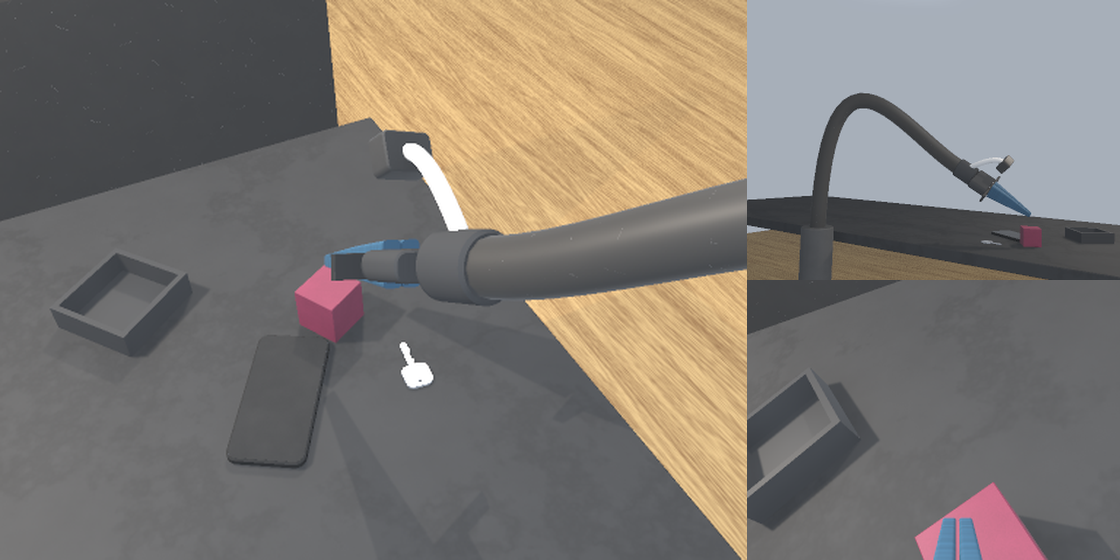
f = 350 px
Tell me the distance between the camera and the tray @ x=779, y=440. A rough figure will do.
about 14 inches
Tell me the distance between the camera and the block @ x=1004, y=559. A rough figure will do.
about 6 inches
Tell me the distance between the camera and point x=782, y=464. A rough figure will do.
about 11 inches
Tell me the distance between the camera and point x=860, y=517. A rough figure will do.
about 10 inches
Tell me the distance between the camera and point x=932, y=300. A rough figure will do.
about 15 inches
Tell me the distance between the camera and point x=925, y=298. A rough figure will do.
about 15 inches
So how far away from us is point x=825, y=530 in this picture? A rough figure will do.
about 10 inches
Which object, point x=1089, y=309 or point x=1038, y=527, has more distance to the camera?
point x=1089, y=309
